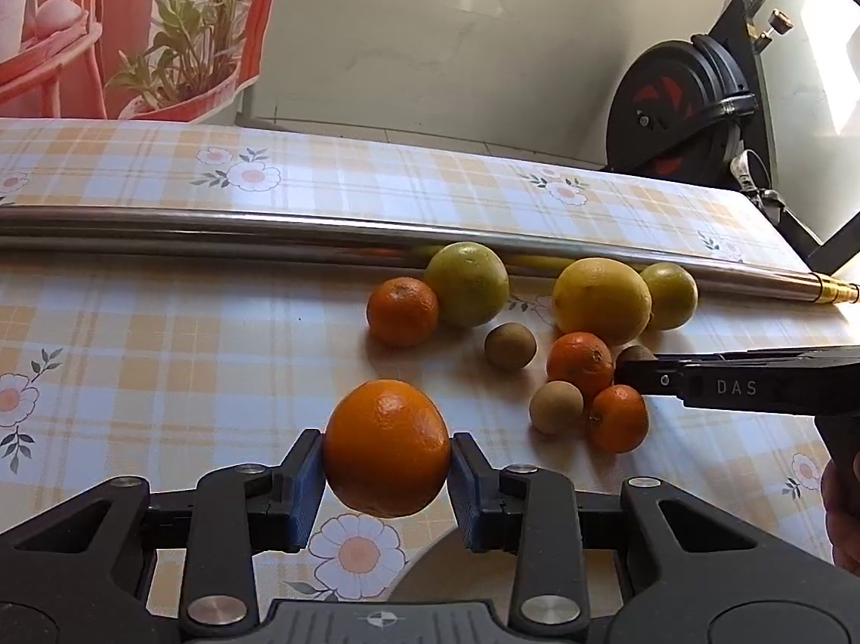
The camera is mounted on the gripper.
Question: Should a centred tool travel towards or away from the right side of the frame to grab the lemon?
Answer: towards

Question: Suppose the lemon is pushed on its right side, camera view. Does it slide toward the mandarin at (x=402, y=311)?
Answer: yes

